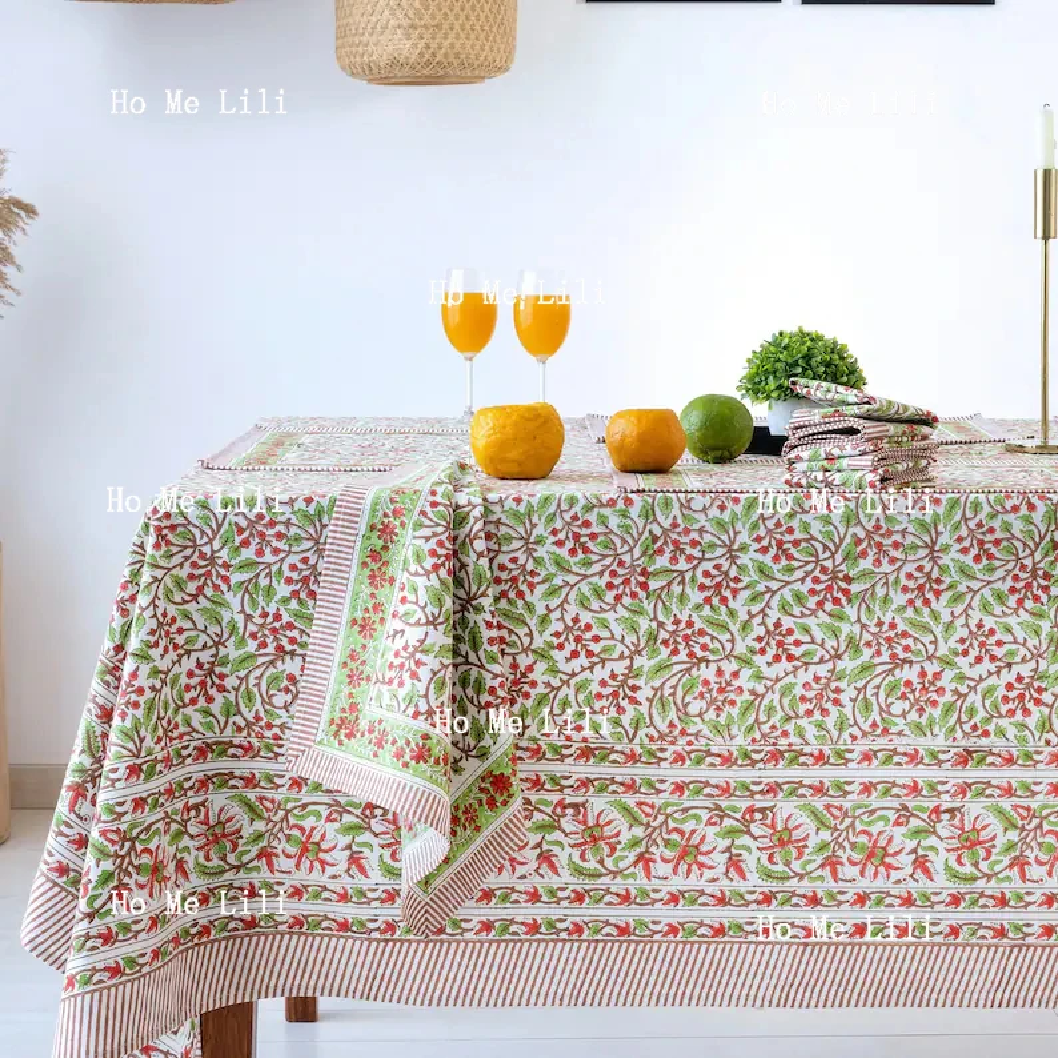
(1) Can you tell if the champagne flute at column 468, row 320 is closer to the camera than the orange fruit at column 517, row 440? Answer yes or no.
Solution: No.
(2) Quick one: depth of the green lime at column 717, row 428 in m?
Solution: Maybe 2.0 m.
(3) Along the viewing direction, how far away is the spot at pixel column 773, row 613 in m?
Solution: Looks like 1.9 m.
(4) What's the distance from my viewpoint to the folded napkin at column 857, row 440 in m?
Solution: 1.9 m, roughly.
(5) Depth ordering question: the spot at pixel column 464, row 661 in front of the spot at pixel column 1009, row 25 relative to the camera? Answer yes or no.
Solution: Yes.
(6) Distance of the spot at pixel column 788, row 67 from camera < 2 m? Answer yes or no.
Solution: No.
